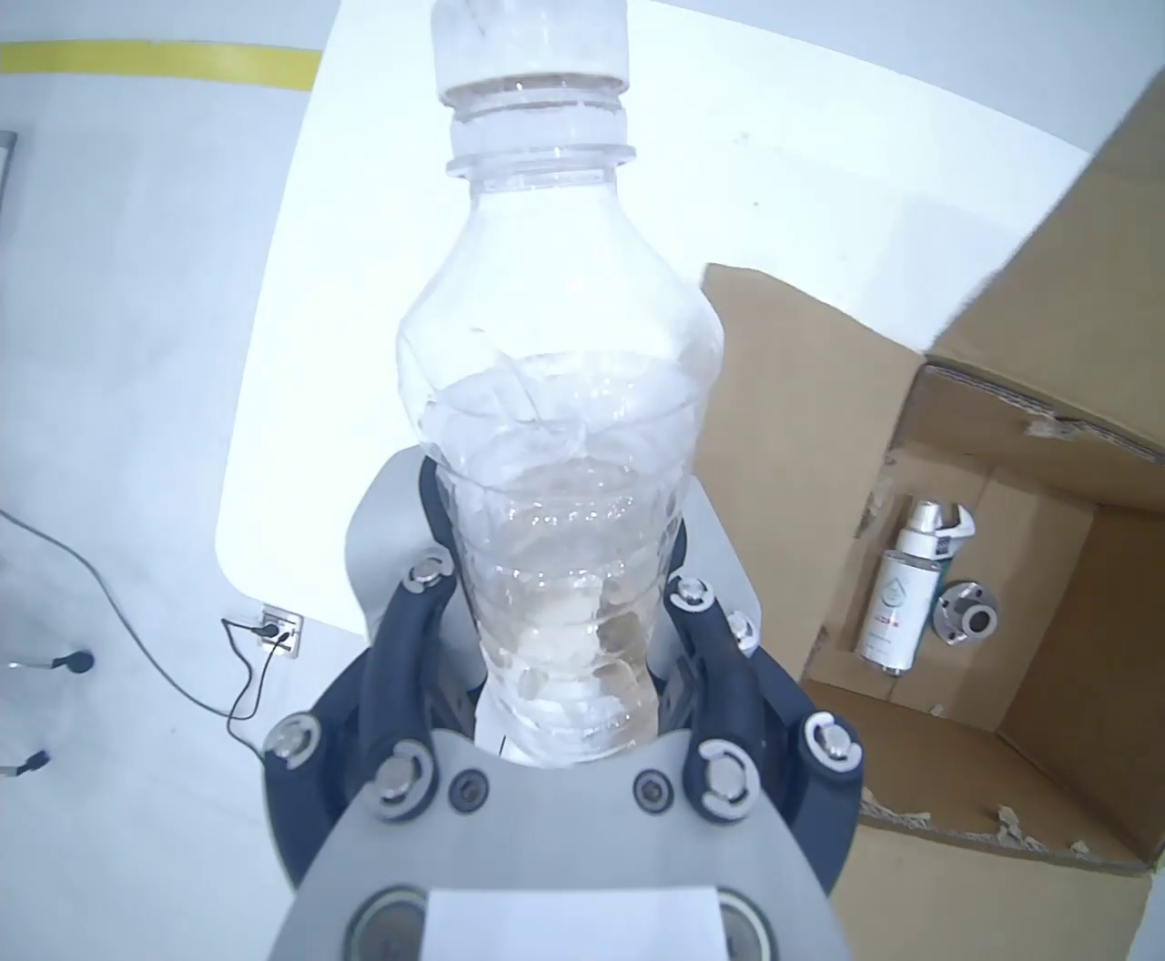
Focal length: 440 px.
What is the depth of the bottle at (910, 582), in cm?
36.2
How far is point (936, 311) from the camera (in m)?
0.34
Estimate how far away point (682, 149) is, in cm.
33.8
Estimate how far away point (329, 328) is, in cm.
37.6
